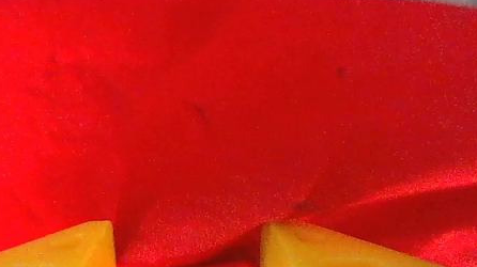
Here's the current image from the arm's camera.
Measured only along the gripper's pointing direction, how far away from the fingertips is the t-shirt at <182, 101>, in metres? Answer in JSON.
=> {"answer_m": 0.014}
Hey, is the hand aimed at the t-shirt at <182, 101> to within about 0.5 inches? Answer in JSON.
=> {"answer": false}
